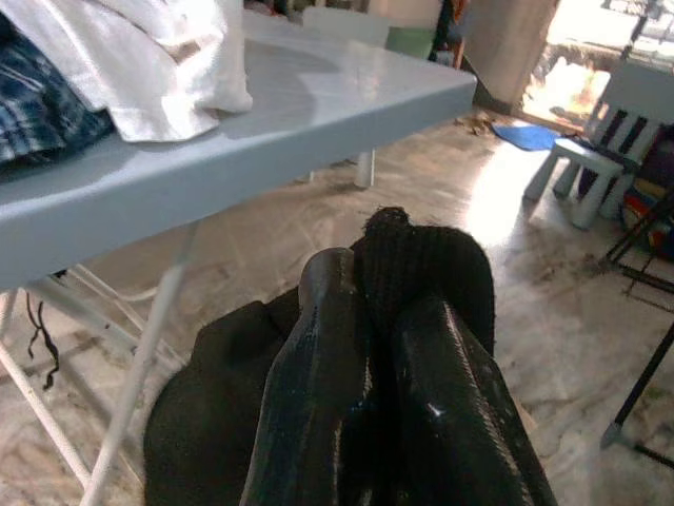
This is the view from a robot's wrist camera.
The depth of the dark knit fabric near (427, 263) is 7.4 centimetres.
As far as I can tell, the surface at (151, 58) is 26.3 centimetres from the camera.
Relative to the camera, the surface at (473, 255) sits at a depth of 7.8 centimetres.
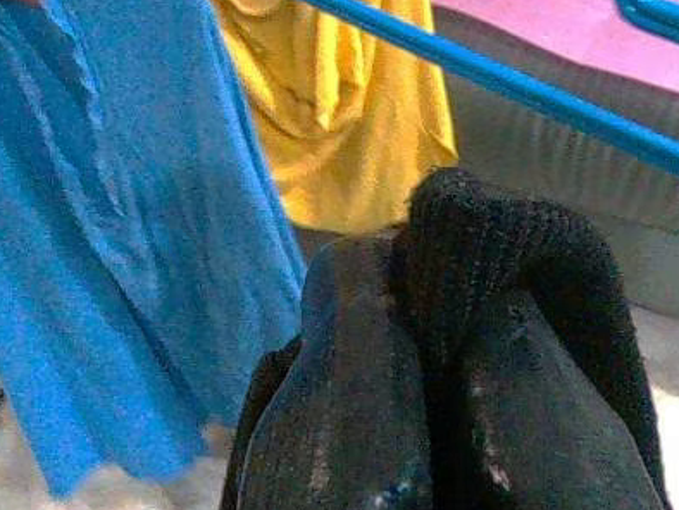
The depth of the black cloth near (500, 398) is 6.2 centimetres.
As far as I can tell, the surface at (12, 281) is 61.8 centimetres from the camera.
Relative to the camera, the surface at (230, 219) sits at a depth of 54.0 centimetres.
